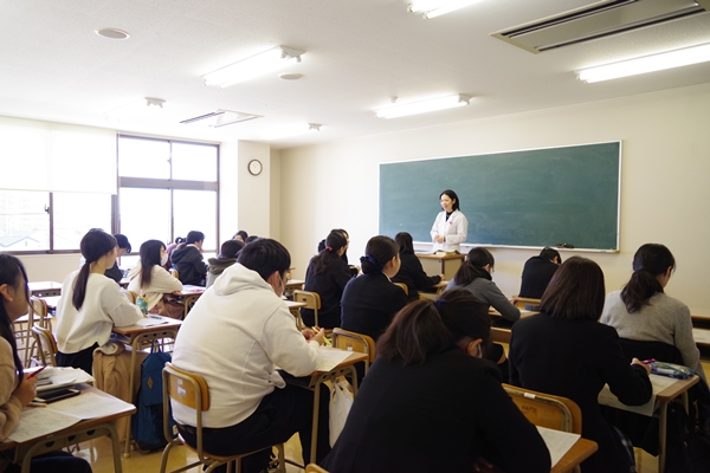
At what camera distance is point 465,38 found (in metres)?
3.98

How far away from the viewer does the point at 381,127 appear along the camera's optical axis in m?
7.83

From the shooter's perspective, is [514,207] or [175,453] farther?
[514,207]

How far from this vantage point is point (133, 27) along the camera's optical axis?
12.4 ft

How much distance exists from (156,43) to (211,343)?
3.08 metres

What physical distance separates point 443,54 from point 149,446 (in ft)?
12.2

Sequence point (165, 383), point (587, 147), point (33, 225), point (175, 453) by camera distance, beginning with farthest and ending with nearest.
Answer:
point (33, 225) > point (587, 147) > point (175, 453) > point (165, 383)

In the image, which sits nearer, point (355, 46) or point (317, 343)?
point (317, 343)

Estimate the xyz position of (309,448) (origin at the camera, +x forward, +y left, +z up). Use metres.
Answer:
(2.36, 0.21, -0.99)

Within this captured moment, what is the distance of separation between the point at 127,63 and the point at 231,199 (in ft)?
15.5

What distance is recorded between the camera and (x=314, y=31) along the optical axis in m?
3.83

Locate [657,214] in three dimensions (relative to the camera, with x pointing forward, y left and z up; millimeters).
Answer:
(5656, -3384, 245)

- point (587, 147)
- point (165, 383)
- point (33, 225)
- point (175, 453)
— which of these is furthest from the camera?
point (33, 225)

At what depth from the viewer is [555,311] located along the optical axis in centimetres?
198

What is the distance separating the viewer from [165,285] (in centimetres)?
441

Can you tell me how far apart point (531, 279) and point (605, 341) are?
2.81 metres

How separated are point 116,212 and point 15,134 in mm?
1801

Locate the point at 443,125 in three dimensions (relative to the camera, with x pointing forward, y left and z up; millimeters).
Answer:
(7578, -1322, 1659)

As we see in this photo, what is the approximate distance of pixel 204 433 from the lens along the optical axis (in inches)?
80.2

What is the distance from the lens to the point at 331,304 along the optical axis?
429cm

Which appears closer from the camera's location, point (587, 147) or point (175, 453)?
point (175, 453)

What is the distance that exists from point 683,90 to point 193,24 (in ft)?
16.5

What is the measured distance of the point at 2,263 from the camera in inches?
70.7
